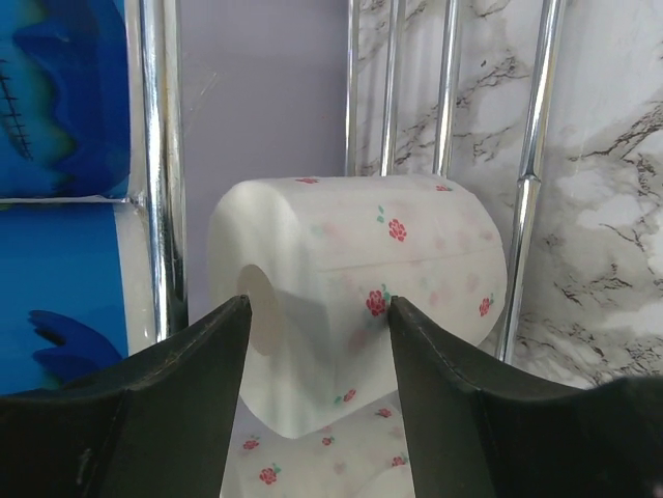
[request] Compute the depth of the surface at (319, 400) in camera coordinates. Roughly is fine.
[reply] Around 14 centimeters.
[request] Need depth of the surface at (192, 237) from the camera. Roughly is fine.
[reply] Around 34 centimeters.
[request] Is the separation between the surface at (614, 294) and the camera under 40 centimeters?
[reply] Yes.
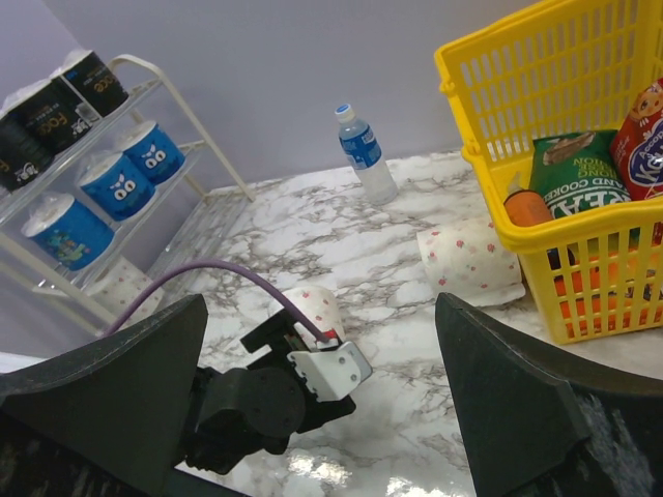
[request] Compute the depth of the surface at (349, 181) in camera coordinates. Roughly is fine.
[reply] Around 94 centimeters.
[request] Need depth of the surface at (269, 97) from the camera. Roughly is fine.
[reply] Around 91 centimeters.
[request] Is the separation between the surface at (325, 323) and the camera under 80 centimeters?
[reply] Yes.
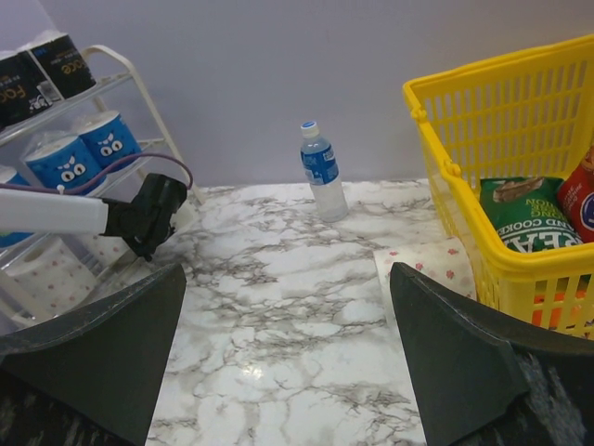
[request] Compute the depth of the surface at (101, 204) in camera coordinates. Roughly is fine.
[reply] Around 56 centimeters.
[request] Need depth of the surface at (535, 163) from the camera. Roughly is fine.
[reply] Around 66 centimeters.
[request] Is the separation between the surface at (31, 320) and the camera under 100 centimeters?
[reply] Yes.
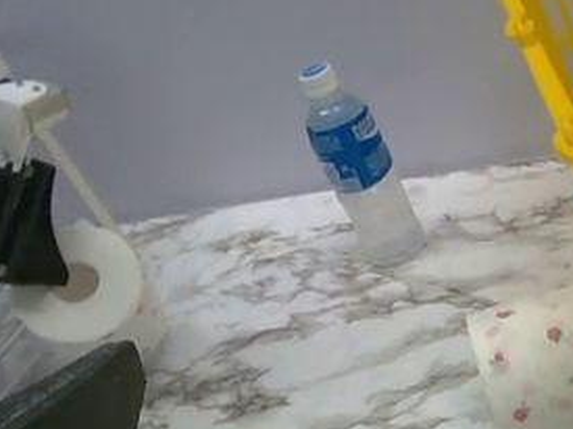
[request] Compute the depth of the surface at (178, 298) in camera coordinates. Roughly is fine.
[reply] Around 93 centimeters.
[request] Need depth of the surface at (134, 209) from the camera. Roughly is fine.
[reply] Around 112 centimeters.
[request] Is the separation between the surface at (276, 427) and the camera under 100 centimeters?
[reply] Yes.
